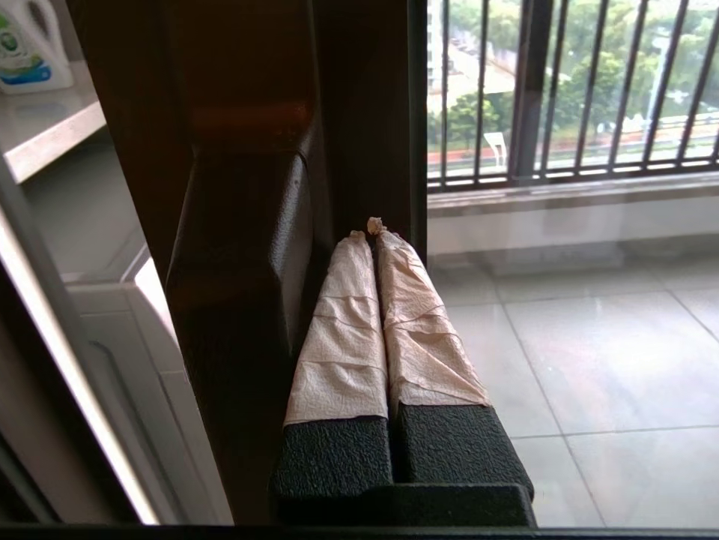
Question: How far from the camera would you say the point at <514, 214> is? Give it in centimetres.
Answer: Approximately 180.8 cm.

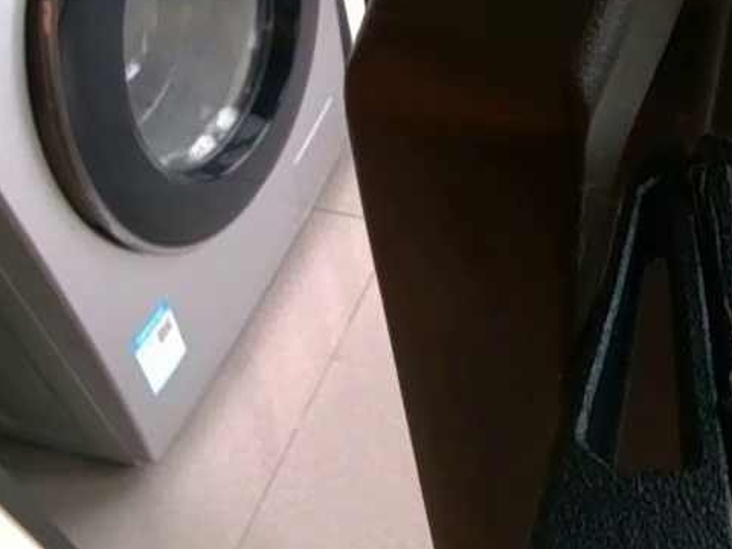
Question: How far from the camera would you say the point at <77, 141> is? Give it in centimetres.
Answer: Approximately 92.2 cm.

